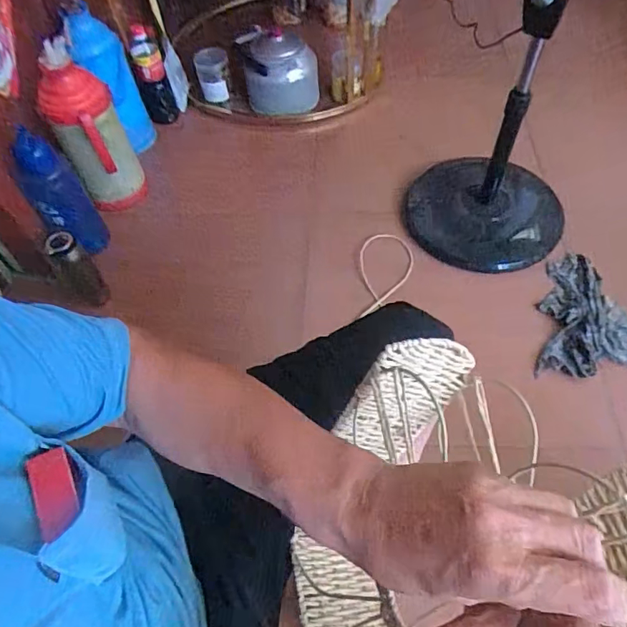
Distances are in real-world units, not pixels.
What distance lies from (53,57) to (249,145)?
49.6 cm

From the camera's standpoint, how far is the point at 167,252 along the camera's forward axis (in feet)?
4.270

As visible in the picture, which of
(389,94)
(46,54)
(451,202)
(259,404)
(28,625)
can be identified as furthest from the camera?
(389,94)

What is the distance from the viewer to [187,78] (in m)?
1.334

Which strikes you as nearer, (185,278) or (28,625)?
(28,625)

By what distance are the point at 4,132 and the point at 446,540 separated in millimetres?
1033

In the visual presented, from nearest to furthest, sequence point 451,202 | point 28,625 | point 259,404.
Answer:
point 28,625
point 259,404
point 451,202

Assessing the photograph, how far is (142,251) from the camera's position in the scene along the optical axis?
4.277ft

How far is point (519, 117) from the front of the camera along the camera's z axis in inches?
39.98

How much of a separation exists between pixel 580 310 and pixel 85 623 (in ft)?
3.324

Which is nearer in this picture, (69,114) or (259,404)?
(259,404)

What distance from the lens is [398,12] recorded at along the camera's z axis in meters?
1.230

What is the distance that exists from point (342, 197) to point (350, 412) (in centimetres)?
92.5

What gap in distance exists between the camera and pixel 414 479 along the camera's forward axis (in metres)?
0.296

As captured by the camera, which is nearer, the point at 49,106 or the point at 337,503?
the point at 337,503

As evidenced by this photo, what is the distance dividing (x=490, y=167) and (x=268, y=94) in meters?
0.589

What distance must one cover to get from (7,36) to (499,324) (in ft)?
3.840

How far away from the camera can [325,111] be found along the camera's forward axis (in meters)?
1.370

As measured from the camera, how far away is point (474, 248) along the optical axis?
1.281 m

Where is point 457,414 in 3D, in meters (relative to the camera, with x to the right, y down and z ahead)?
(0.147, 0.104, 0.510)

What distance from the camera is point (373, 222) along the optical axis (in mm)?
1289

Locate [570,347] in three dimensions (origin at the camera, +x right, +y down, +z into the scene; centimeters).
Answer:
(50.2, 6.6, 97.2)

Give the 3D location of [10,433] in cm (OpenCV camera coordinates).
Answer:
(-18.8, 7.4, 30.9)
